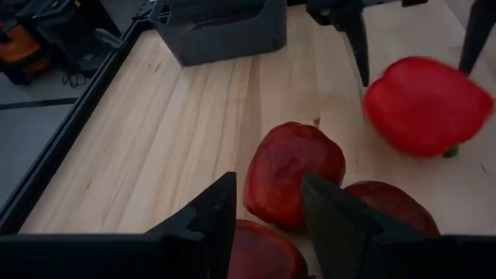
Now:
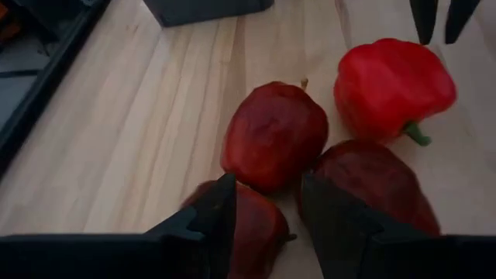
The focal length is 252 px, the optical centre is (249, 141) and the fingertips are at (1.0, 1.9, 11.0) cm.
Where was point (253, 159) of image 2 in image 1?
[275, 198]
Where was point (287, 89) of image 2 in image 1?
[303, 129]
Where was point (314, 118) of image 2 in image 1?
[331, 156]
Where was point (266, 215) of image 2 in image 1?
[285, 254]
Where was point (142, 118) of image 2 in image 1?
[163, 153]
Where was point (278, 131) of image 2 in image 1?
[298, 170]
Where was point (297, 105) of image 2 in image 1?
[314, 145]
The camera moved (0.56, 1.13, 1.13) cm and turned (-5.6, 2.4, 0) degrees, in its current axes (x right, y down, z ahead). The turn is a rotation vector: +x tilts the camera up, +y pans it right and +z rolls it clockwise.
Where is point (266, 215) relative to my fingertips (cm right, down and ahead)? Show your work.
Same point in image 1: (285, 254)
Lens distortion: small, but there's too little parallax to triangulate reliably
Depth by eye ≈ 15.6 cm
Right of the camera = (x − centre x) × depth ÷ focal length = (266 − 249) × 15.6 ÷ 252 = 1.1 cm
Down from the camera = (y − centre y) × depth ÷ focal length = (215 − 141) × 15.6 ÷ 252 = 4.6 cm
From the fingertips = (right, down, depth) − fingertips = (1.1, 4.6, 15.6) − (1.0, 1.9, 11.0) = (0.1, 2.7, 4.6) cm
Would the fingertips close on that exact spot? no
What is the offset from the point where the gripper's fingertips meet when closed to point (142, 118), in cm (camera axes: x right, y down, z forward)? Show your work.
Same point in image 1: (163, 153)
Lens distortion: small
Corrected for the turn = (163, 153) rotated by (5.6, -2.4, 0) degrees = (151, 128)
Disparity in y = 128 − 118 = 10 px
Pixels from centre = 128 − 141 = -13 px
Depth = (focal length × move down − pixels from centre × move ahead) ÷ disparity = (252 × 1.13 − (-13) × 1.13) ÷ 10 = (284.76 − (-14.69)) ÷ 10 = 299.45 ÷ 10 = 29.9 cm
Right of the camera = (x − centre x) × depth ÷ focal length = (142 − 249) × 29.9 ÷ 252 = -12.7 cm
Down from the camera = (y − centre y) × depth ÷ focal length = (118 − 141) × 29.9 ÷ 252 = -2.7 cm
From the fingertips = (right, down, depth) − fingertips = (-12.7, -2.7, 29.9) − (1.0, 1.9, 11.0) = (-13.7, -4.6, 18.9) cm
Would the fingertips close on that exact spot? no
